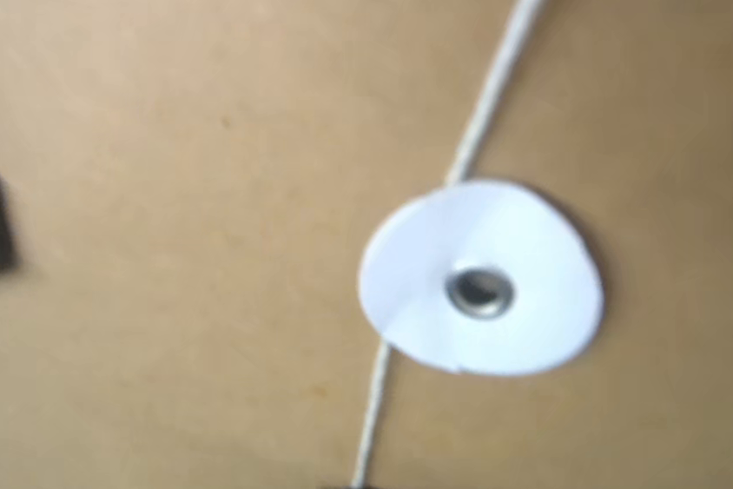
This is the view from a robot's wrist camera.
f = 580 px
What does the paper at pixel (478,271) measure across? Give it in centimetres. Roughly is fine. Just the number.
3
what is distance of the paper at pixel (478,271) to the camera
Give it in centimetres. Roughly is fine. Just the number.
7
